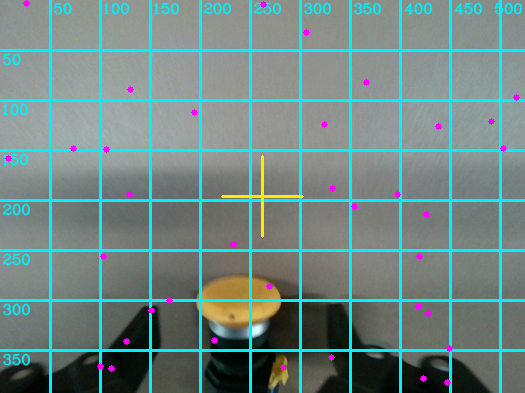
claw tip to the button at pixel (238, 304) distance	2.4cm
